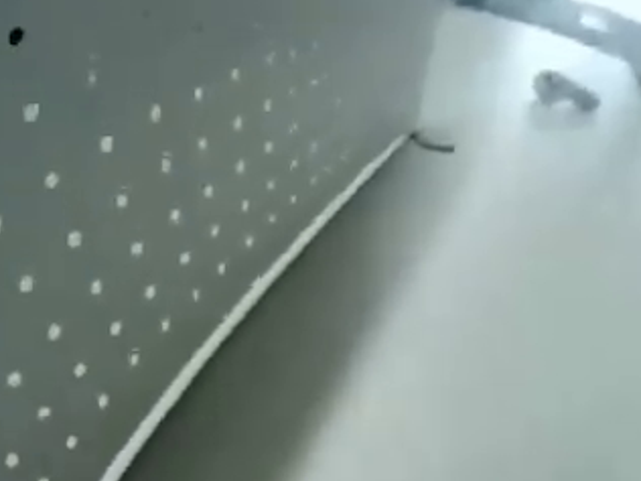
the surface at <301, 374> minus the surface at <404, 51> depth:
-5.3 inches.
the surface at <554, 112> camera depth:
24.7 inches.
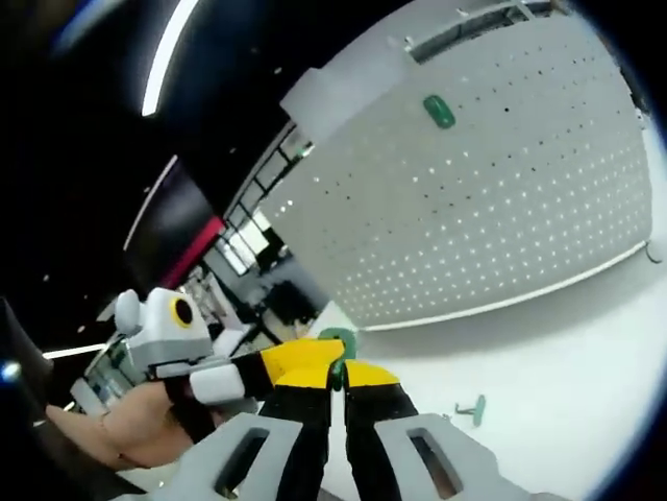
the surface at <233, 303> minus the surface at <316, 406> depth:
32.4 inches.
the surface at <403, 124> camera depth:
8.8 inches.
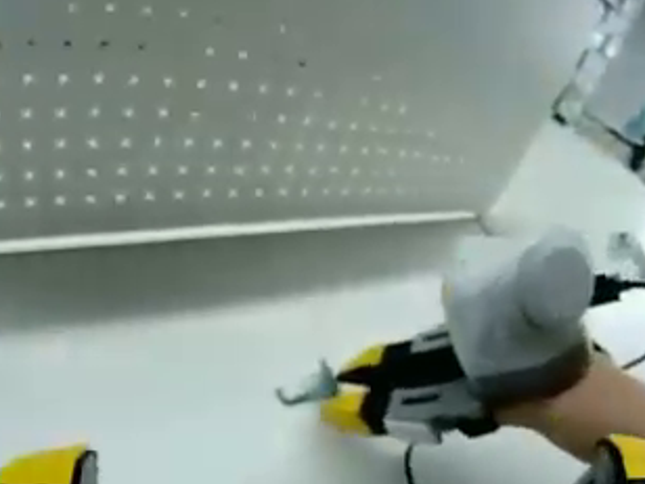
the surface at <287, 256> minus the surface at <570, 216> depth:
-15.0 inches.
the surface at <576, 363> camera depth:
7.1 inches.
